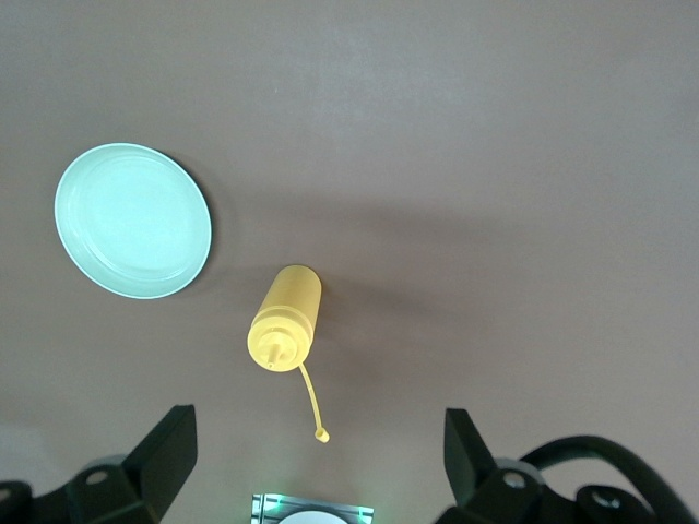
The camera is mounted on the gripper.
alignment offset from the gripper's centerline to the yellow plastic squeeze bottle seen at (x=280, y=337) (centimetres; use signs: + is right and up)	(-6, -4)
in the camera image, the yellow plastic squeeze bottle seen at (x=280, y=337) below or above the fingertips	above
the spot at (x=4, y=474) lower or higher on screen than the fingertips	lower
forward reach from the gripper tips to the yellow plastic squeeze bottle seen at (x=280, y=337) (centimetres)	24
